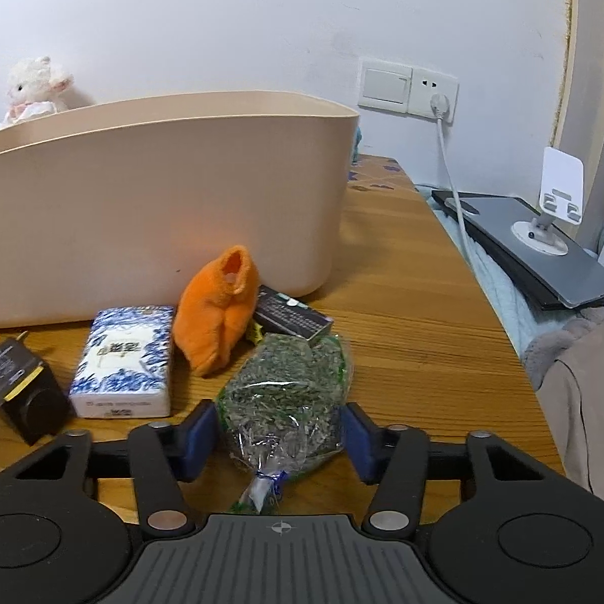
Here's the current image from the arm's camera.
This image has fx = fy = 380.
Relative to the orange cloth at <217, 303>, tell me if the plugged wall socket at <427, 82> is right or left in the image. right
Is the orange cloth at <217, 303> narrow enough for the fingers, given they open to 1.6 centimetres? no
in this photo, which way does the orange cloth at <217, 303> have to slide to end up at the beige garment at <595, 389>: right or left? right
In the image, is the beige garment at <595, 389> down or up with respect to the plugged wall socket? down
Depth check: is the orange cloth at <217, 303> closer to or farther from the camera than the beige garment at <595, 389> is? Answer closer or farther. closer
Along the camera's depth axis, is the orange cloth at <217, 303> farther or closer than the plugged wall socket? closer
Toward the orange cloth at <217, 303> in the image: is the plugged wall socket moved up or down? down
